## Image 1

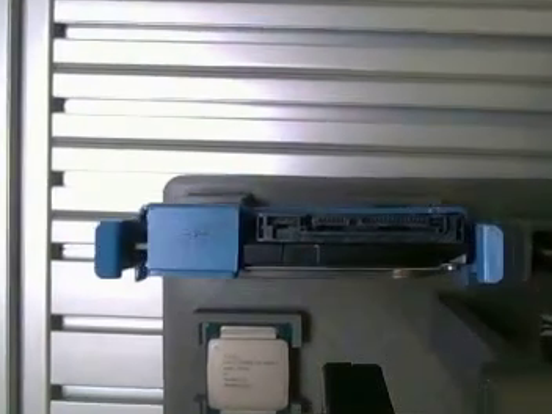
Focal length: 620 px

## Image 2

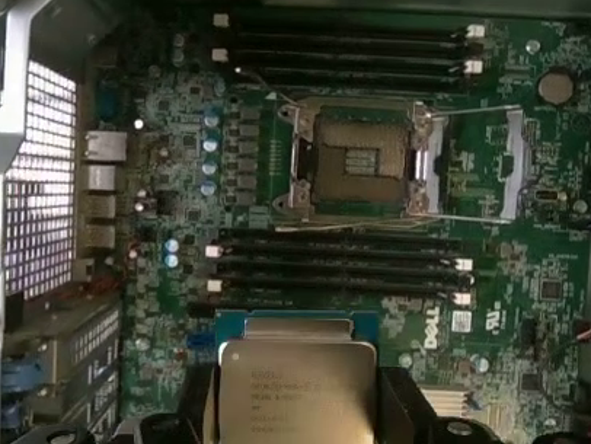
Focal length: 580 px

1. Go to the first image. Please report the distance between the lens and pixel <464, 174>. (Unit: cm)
32.7 centimetres
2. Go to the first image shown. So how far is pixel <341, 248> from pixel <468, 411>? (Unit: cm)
19.3 centimetres
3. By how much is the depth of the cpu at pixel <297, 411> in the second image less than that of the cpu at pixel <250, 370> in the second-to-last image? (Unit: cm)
17.2 centimetres
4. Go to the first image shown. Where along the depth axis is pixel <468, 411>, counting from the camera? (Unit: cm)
32.2 centimetres
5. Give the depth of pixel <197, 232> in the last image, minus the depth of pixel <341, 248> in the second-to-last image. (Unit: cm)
17.8 centimetres
